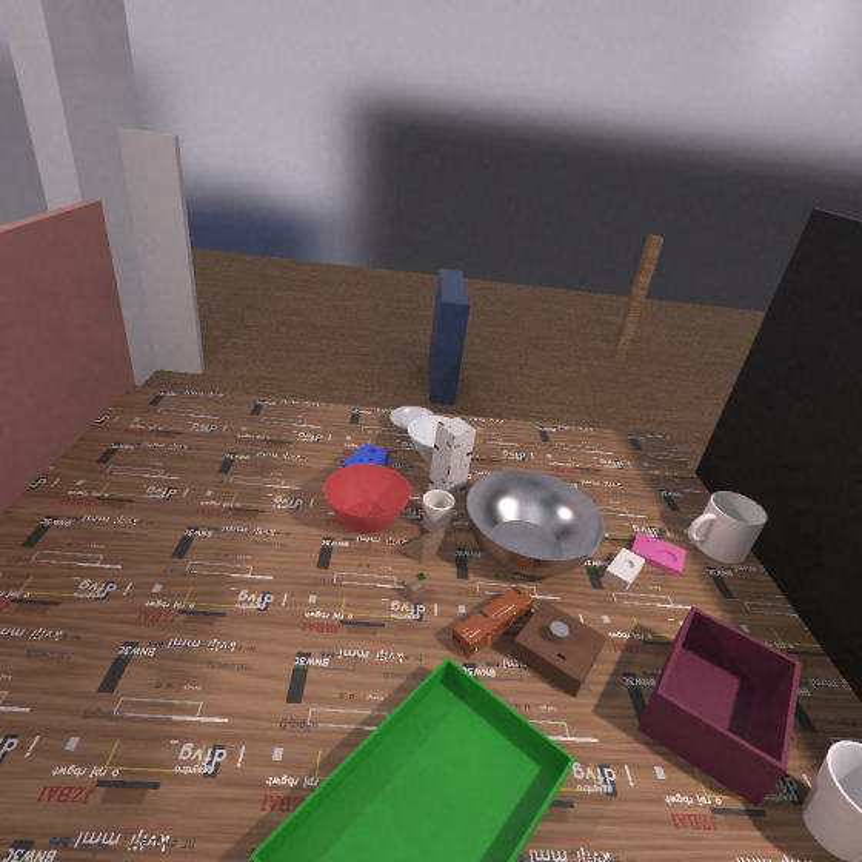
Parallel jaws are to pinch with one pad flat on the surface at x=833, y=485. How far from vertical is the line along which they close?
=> 90 degrees
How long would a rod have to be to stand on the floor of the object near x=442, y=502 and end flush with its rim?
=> 4.8 cm
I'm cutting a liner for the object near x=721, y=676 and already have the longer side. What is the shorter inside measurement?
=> 12.0 cm
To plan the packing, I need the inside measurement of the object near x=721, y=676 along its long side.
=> 15.1 cm
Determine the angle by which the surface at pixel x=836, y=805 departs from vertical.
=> 9 degrees
